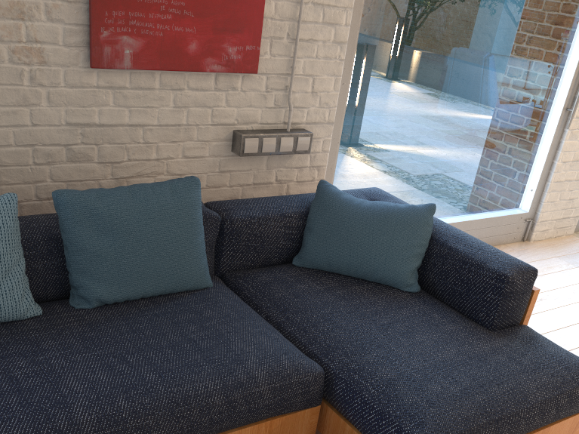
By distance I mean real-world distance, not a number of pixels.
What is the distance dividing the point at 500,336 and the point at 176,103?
64.7 inches

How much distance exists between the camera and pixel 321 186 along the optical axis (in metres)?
2.98

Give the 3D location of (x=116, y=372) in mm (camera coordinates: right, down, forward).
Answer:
(-521, 464, 1929)

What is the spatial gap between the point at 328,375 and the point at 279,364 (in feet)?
0.63

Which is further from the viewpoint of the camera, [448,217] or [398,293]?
[448,217]

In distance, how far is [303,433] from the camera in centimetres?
223

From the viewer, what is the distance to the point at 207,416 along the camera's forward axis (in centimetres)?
191

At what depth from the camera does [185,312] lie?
233 centimetres

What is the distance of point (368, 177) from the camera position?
3.84 meters

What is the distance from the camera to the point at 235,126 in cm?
311

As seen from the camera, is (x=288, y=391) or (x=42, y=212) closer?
(x=288, y=391)

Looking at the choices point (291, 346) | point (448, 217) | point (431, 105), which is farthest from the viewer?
point (448, 217)

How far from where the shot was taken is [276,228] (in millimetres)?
2849

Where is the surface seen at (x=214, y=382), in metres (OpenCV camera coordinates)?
(-0.23, 0.51, 1.98)

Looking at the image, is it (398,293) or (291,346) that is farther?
(398,293)

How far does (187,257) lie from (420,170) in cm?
204

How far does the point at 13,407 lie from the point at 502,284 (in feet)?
5.93

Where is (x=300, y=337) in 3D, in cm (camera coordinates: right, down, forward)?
(4, 44, 237)

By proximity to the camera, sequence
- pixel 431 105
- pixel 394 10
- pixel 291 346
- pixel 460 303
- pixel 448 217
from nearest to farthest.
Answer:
pixel 291 346 < pixel 460 303 < pixel 394 10 < pixel 431 105 < pixel 448 217

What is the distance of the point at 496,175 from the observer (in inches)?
177

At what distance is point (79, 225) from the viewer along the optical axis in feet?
7.31

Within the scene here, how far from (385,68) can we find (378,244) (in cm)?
122

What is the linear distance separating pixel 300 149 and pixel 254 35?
0.57 m
